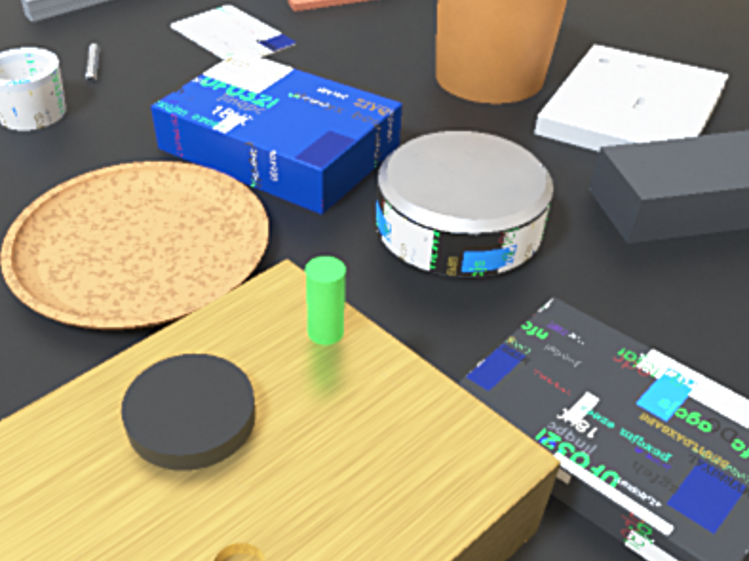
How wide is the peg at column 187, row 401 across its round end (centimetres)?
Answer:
4.4 centimetres
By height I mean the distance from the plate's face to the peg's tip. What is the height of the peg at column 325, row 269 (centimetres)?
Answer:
3.1 centimetres
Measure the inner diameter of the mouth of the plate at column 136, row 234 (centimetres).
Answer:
12.3 centimetres
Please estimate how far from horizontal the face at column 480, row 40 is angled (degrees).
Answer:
86°
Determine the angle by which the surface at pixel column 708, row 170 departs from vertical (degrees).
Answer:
90°
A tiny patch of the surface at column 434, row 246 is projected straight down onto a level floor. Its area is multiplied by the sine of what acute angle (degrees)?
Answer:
0°
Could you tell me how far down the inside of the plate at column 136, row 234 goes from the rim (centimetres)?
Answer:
0.8 centimetres
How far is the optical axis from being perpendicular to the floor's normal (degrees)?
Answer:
41°
